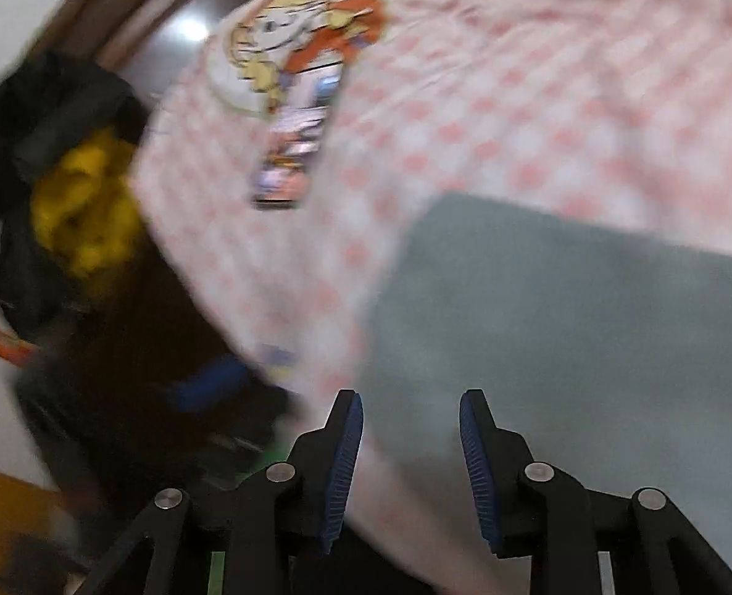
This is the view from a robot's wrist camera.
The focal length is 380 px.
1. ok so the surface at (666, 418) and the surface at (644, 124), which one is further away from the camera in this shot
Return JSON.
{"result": "surface at (644, 124)"}
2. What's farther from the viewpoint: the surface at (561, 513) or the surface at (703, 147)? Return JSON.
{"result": "surface at (703, 147)"}
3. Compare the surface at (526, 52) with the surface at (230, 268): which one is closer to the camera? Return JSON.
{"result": "surface at (526, 52)"}
